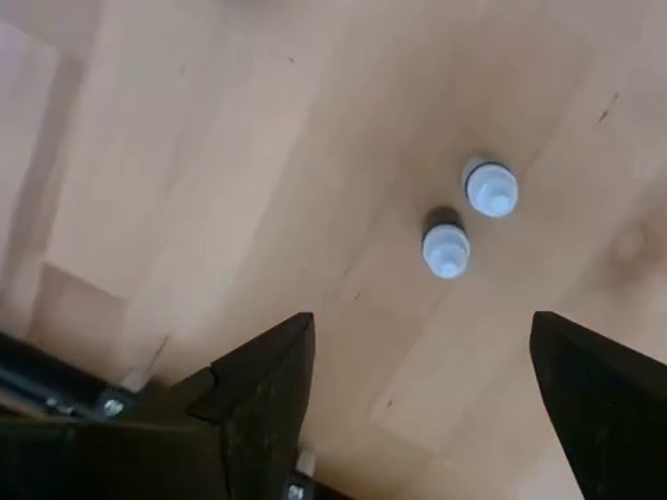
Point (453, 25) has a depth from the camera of 17 centimeters.
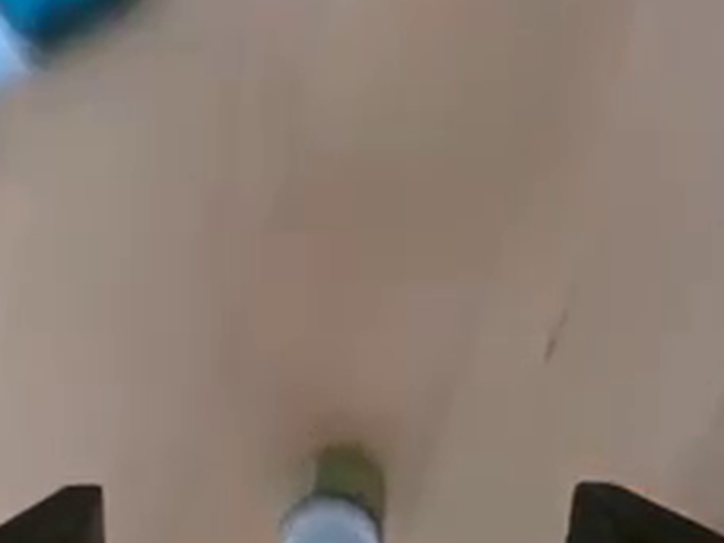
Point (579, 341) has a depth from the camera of 21 centimeters.
